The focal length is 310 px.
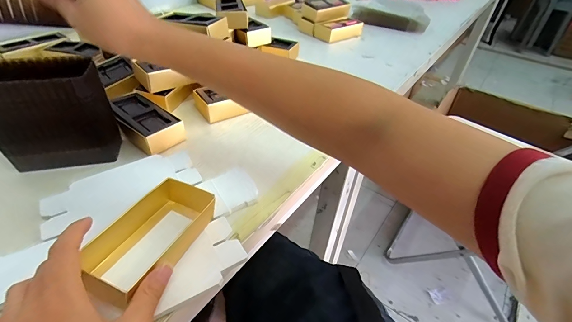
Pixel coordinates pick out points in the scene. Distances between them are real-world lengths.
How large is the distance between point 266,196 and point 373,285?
2.859 feet

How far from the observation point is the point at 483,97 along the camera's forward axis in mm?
1325

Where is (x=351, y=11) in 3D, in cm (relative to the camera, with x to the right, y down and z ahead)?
(18.1, -41.5, 85.1)

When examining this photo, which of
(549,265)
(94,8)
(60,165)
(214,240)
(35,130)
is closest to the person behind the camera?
(549,265)

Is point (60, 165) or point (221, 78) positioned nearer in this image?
point (221, 78)

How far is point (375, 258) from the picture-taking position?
110.6cm

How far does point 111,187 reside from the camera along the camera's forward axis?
1.111 ft

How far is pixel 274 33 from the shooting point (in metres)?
0.813

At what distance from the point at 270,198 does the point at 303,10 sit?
0.580 metres

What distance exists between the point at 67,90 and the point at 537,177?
1.312 ft

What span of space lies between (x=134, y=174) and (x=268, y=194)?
15.5 centimetres

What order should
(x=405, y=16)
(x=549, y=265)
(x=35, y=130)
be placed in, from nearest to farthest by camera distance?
1. (x=549, y=265)
2. (x=35, y=130)
3. (x=405, y=16)

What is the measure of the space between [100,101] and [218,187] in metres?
0.169

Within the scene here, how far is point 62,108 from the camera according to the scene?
1.062 feet

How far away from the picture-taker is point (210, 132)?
1.428 ft

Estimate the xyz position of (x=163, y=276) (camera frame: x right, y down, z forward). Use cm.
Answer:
(-9.2, 8.6, 22.9)

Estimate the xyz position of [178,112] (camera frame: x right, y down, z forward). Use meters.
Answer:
(-0.163, -0.073, 0.466)

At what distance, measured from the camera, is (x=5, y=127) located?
1.052ft

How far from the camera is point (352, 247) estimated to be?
112.3cm

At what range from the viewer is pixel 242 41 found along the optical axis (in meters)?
0.581

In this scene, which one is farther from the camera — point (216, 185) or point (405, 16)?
point (405, 16)

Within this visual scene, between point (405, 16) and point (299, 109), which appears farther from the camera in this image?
point (405, 16)

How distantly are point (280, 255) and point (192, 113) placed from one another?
272mm
